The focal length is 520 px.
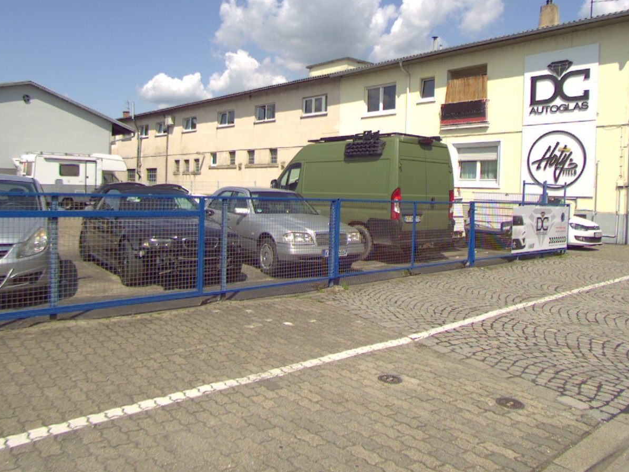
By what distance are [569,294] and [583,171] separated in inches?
482

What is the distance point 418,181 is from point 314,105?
725 inches

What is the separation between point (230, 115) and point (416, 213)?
32567 mm

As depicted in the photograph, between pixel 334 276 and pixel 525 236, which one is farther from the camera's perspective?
pixel 525 236

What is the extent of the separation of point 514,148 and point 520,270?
445 inches

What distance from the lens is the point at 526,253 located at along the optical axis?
43.7 feet

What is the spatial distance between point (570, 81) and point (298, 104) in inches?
558

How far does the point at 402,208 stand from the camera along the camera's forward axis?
1039 centimetres

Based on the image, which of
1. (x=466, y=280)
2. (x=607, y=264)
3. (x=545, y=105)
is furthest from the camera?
(x=545, y=105)

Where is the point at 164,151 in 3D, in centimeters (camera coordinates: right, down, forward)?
(-1169, -634, 3969)

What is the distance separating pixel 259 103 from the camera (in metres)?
31.1

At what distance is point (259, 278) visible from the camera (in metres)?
8.30

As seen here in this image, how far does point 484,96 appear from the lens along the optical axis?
20.7 m

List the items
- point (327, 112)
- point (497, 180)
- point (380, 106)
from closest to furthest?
point (497, 180) → point (380, 106) → point (327, 112)

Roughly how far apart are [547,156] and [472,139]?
9.94 ft

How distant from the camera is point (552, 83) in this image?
1904cm

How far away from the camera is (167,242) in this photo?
6.99 meters

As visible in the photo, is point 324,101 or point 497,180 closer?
point 497,180

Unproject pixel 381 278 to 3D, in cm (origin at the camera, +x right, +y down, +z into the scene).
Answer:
(108, 66, 876)

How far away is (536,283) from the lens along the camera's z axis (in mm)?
8918

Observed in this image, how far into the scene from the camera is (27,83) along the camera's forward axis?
29.8 m

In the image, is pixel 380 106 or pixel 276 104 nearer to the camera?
pixel 380 106

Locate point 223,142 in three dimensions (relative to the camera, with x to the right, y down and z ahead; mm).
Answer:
(-6098, -5966, 34016)
